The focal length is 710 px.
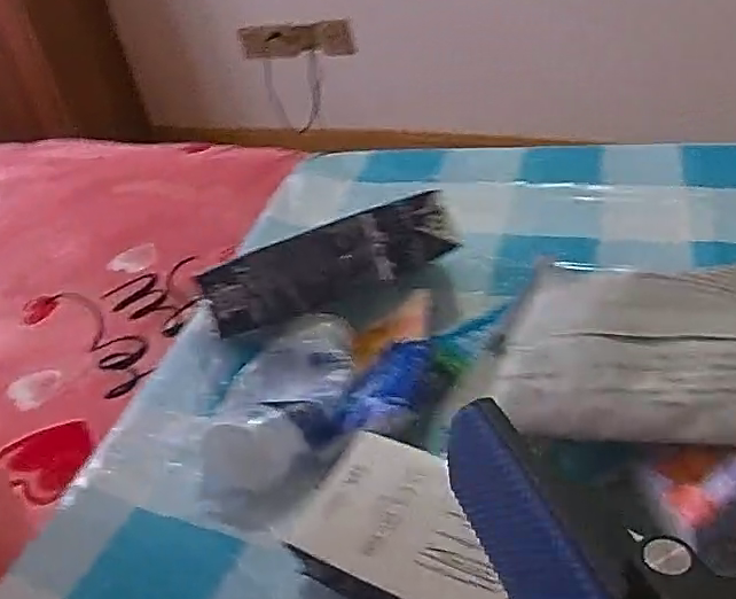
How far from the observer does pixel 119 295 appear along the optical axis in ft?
2.047

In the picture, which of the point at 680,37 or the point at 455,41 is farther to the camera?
the point at 455,41

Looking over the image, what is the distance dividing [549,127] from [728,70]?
44.4cm

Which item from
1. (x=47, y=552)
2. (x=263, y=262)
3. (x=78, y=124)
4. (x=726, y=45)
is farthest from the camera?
(x=78, y=124)

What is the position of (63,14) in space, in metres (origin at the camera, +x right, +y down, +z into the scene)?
(-0.839, -0.811, 1.750)

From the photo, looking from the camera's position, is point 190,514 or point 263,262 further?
point 263,262

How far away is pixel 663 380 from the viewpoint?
0.738ft

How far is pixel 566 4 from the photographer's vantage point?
133.5 cm

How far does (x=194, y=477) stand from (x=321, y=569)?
0.285 feet

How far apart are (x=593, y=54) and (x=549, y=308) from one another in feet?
4.264

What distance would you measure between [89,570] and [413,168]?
1.078 feet

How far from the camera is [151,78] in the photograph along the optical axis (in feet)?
6.521

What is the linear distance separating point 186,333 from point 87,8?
5.969 feet

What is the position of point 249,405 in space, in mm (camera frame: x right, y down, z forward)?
(-50, 46, 302)

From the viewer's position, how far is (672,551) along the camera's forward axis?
0.262 ft

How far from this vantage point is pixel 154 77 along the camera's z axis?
6.526ft

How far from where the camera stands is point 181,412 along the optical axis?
0.327m

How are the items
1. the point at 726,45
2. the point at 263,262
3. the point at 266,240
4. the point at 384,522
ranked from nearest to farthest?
the point at 384,522 → the point at 263,262 → the point at 266,240 → the point at 726,45

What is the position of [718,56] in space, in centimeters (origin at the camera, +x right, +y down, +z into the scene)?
(74.0, -44.5, 125.0)

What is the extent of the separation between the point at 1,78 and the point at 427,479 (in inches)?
82.57

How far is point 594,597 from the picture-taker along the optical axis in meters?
0.075

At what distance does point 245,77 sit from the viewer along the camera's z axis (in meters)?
1.840
